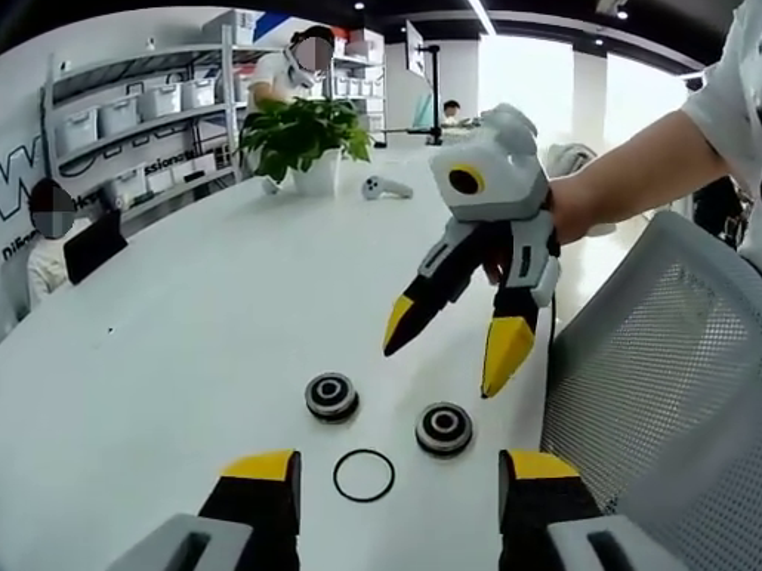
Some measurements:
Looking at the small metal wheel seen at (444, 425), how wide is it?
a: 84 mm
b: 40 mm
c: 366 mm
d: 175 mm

b: 40 mm

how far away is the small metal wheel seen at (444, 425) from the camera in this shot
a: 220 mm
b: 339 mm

a: 220 mm

